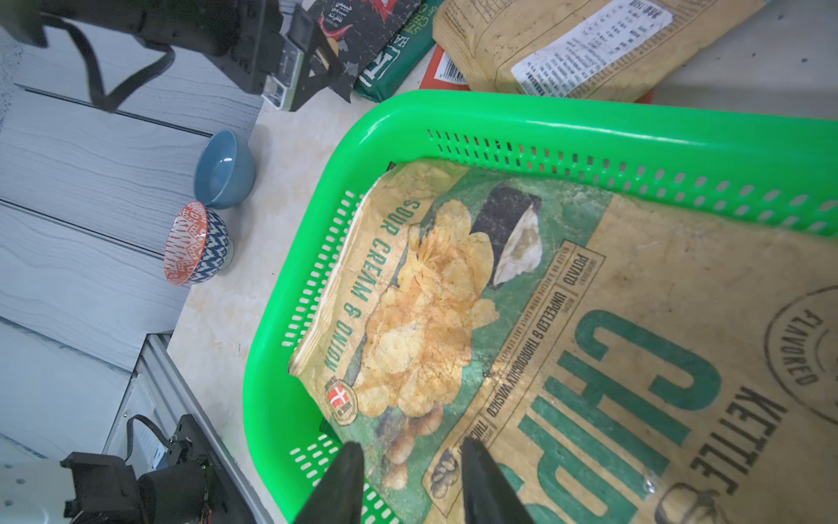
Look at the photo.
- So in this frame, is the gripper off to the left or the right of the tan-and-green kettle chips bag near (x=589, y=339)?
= left
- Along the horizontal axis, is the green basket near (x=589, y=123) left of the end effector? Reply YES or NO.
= NO
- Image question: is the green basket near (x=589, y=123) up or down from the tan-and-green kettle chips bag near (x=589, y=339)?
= up
